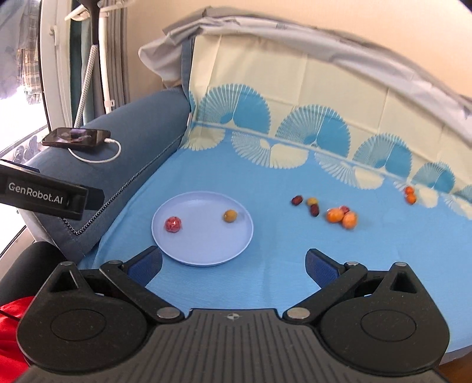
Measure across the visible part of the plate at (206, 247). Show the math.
Physical size ≈ 20.0 cm
Opposite edges: (151, 228), (253, 228)
Size in the image = 253 − 151 = 102 px
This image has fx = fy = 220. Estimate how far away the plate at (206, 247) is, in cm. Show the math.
Depth = focal length × physical size ÷ size in the image = 220 × 20.0 ÷ 102 = 43.1 cm
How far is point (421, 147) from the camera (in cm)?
62.1
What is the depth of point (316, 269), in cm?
11.3
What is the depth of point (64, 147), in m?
0.342
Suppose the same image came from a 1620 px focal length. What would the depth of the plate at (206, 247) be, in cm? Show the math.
Depth = focal length × physical size ÷ size in the image = 1620 × 20.0 ÷ 102 = 317.6 cm
